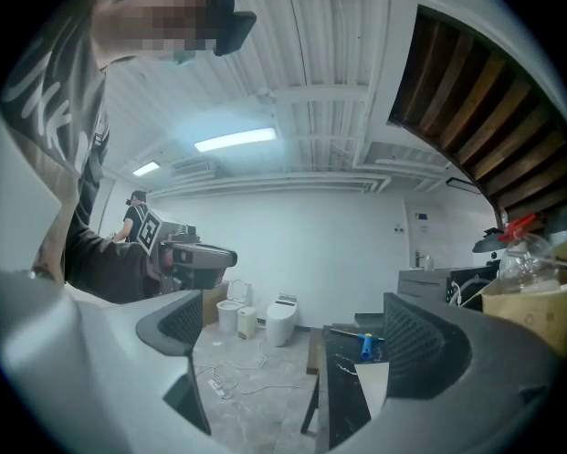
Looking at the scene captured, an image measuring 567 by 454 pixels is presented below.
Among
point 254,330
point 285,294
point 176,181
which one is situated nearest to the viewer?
point 254,330

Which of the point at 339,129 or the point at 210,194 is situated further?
the point at 210,194

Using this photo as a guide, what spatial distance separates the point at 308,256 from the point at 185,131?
2917mm

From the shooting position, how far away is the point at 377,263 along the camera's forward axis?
2015 mm

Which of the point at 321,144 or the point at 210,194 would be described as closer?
the point at 321,144

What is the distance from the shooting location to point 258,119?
5.057 feet

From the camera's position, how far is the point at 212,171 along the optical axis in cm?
245.8

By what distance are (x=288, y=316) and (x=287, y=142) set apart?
2.516 meters

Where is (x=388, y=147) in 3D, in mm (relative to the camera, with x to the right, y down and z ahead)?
(1626, -1240, 1640)

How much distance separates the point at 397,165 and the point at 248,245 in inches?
115.04

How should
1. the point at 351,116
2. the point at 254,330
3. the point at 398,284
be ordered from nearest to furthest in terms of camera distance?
the point at 398,284 → the point at 351,116 → the point at 254,330

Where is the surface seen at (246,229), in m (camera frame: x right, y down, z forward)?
(-0.749, 0.055, 2.694)

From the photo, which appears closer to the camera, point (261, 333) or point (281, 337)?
point (281, 337)

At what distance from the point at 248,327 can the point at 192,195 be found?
11.058 ft

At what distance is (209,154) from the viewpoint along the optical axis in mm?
2255

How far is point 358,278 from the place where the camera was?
2037mm

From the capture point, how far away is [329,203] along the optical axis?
245.6 centimetres

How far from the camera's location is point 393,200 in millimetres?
2179

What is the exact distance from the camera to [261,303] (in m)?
2.262

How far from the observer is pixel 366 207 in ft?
7.471

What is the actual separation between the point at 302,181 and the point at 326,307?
7.210 ft

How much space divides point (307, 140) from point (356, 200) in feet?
4.538

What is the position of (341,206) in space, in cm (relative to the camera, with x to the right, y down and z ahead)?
(105.4, -37.0, 239.1)
